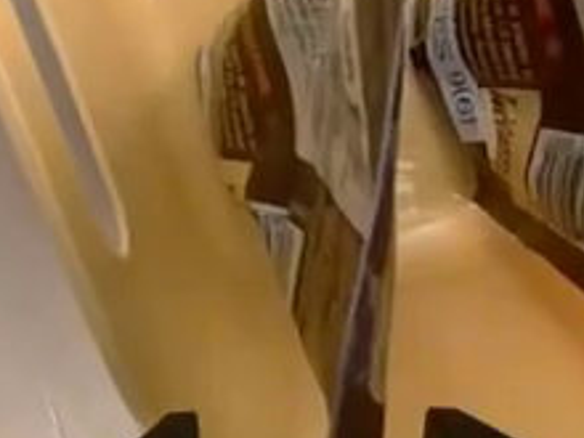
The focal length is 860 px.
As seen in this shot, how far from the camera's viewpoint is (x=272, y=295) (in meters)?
0.184

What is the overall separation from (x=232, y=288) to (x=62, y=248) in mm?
71

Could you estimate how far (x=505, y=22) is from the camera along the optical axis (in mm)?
156

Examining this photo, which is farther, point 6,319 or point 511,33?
point 6,319

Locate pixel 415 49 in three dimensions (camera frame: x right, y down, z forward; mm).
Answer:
(25, -34, 185)

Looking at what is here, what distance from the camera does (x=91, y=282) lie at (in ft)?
0.367

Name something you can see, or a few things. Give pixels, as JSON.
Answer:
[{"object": "yellow bin", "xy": [168, 232]}, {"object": "brown foil packet", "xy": [362, 232]}]

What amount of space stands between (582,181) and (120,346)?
79 millimetres

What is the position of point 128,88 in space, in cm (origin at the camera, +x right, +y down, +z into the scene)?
(-3.3, -2.5, 17.2)

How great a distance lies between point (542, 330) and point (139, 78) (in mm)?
93

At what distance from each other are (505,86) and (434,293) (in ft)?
0.148

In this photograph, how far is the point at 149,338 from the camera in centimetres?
12.6

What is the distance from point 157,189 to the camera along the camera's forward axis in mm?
167

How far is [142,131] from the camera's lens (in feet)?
0.564

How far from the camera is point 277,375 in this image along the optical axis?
0.156 metres

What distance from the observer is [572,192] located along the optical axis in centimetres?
14.7

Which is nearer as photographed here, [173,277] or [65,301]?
[173,277]

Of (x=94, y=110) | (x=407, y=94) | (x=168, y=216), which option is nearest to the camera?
(x=94, y=110)
